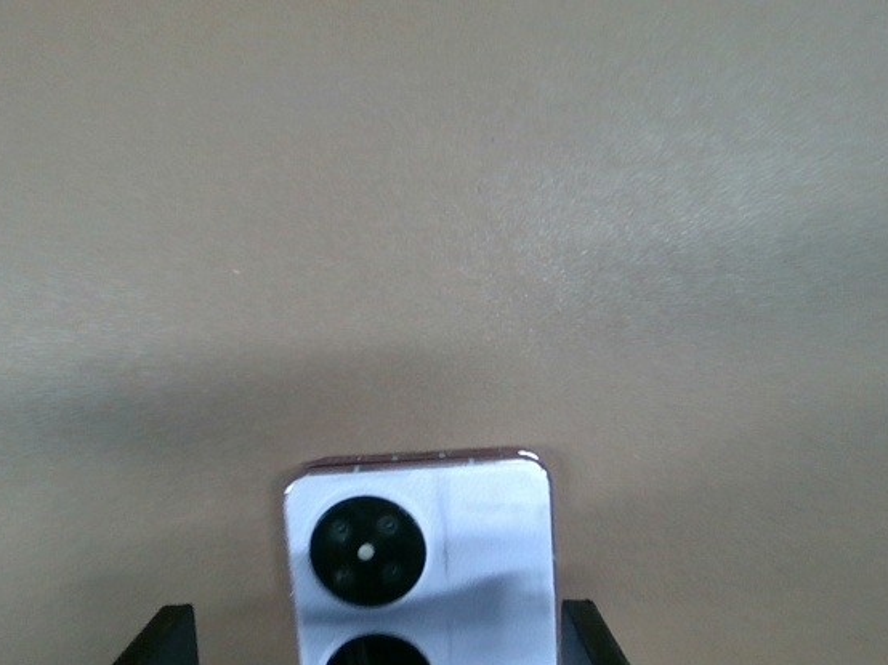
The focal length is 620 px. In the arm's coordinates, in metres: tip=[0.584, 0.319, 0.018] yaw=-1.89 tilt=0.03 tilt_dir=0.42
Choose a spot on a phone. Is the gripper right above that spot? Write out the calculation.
Phone: at (423, 603)
Spot straight below the gripper: (380, 611)
Gap right in the image ≈ 0.012 m
Gap up in the image ≈ 0.002 m
Image right, in the arm's axes = (cos(yaw), sin(yaw)) = (cos(-1.89), sin(-1.89)) = (-0.314, -0.949)
Image up, in the arm's axes = (-sin(yaw), cos(yaw)) = (0.949, -0.314)
Move = gap right × image right + gap up × image up = 0.012 × (-0.314, -0.949) + 0.002 × (0.949, -0.314) = (-0.002, -0.012) m
Goal = tip + move = (0.584, 0.319) + (-0.002, -0.012) = (0.582, 0.307) m
Length of the move = √((-0.002)² + (-0.012)²) = 0.012 m
Lined up (within 0.02 m)? 0.012 < 0.02, so yes
